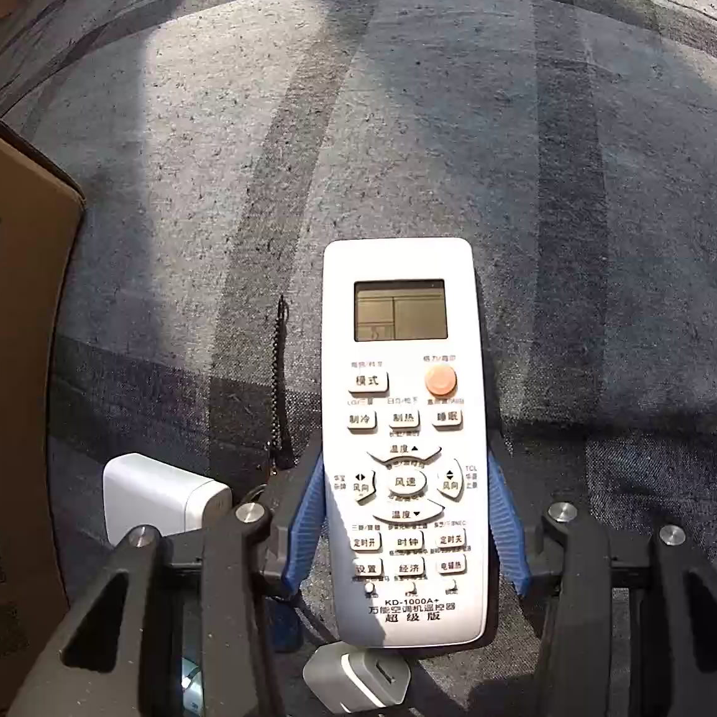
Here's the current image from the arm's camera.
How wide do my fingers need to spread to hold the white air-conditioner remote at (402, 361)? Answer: 4.6 centimetres.
